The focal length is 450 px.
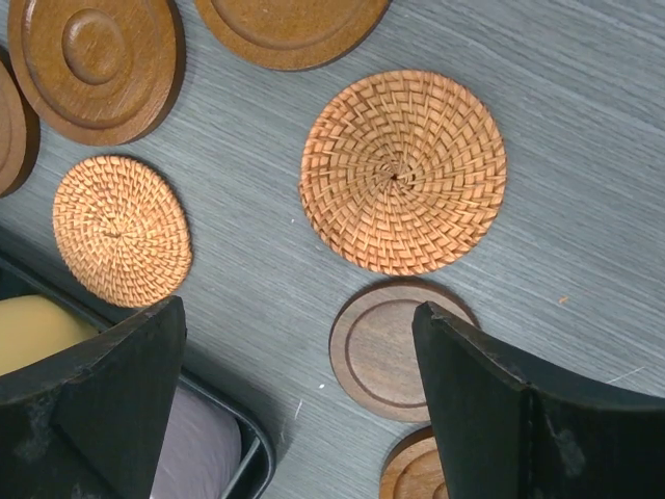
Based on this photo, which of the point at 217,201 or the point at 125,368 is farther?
the point at 217,201

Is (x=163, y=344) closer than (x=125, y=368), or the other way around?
(x=125, y=368)

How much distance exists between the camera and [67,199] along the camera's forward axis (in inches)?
10.94

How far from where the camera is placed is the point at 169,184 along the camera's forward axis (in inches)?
10.65

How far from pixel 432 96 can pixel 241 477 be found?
0.279 metres

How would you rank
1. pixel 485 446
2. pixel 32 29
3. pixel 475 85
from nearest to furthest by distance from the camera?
pixel 485 446, pixel 475 85, pixel 32 29

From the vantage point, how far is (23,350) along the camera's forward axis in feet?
0.788

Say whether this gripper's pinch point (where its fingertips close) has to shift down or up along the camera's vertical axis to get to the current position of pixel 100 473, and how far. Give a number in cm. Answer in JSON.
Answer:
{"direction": "down", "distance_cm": 2.5}

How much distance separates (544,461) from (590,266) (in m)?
0.198

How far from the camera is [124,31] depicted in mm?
243

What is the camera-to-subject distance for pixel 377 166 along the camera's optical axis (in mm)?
240

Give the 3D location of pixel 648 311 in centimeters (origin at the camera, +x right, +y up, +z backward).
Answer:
(16.3, -3.2, -23.9)

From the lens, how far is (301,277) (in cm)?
27.0

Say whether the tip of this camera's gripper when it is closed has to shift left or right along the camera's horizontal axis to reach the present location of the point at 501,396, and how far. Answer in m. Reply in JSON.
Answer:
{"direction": "right", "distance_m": 0.043}

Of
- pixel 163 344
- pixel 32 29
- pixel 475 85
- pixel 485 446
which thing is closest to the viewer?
pixel 485 446

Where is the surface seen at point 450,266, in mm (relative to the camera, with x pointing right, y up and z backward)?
(65, -10, -253)

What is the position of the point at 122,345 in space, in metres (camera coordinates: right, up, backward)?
(-0.047, -0.022, -0.098)

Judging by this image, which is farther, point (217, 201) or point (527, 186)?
point (217, 201)

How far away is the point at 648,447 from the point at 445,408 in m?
0.070

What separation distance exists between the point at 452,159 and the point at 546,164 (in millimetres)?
46

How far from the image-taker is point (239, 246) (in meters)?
0.273

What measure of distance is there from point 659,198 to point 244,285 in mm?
225

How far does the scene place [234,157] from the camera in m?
0.259

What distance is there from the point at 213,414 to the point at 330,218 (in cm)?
14.7

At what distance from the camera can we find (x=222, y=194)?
26.6 centimetres

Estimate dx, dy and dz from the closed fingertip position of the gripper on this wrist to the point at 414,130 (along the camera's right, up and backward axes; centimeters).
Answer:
(5.3, 8.0, -8.3)

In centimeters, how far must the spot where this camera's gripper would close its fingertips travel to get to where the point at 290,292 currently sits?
12.7
